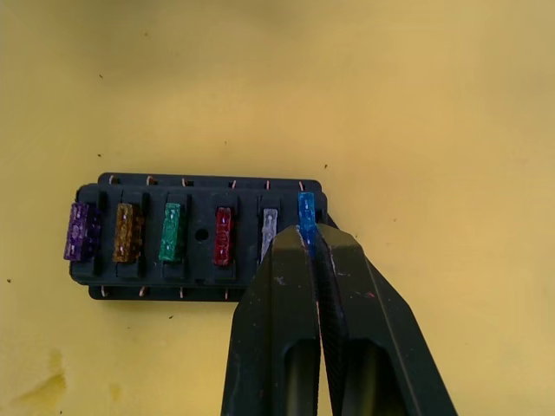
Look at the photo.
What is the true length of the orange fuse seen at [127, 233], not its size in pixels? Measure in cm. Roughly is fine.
2 centimeters

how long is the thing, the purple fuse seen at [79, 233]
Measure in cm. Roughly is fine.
2 centimeters

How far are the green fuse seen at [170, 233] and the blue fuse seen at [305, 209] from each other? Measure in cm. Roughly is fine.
5 centimeters

